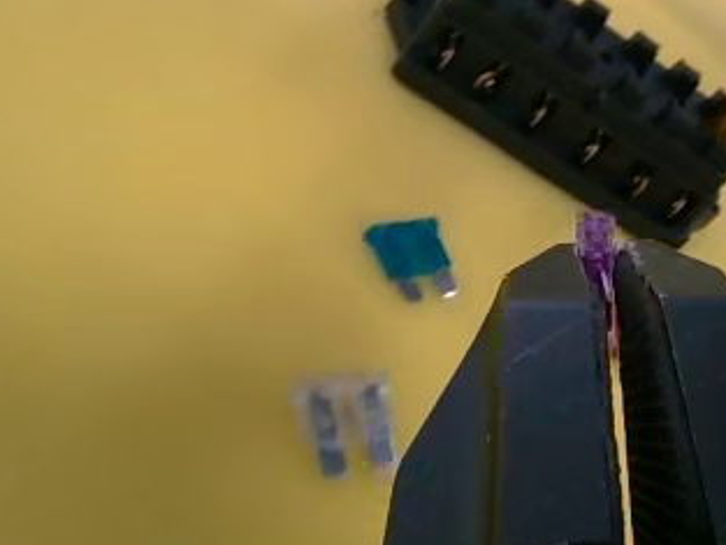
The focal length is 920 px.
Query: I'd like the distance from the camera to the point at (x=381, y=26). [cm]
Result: Approx. 26.0 cm
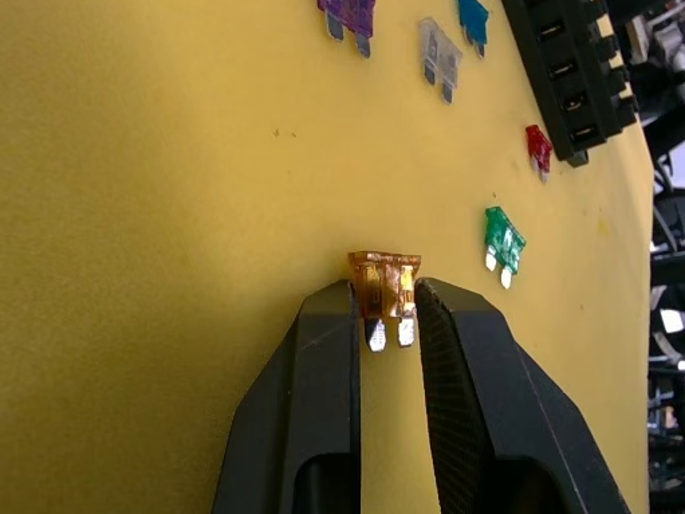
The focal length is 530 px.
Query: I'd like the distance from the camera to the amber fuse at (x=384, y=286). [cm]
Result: Approx. 10.6 cm
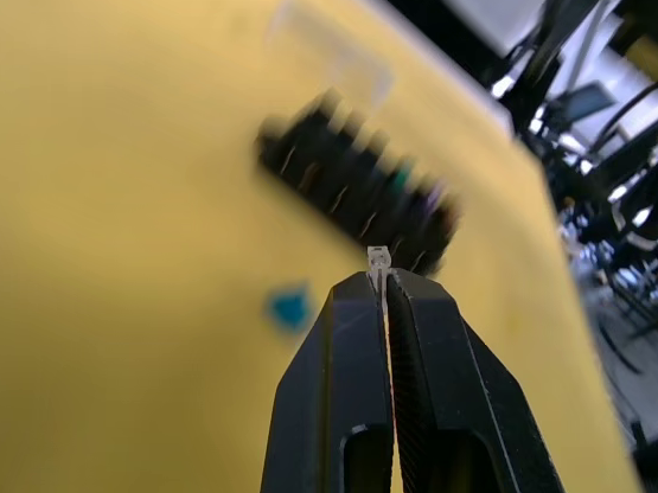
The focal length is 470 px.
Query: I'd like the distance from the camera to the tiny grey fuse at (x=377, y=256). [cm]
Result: Approx. 10.5 cm
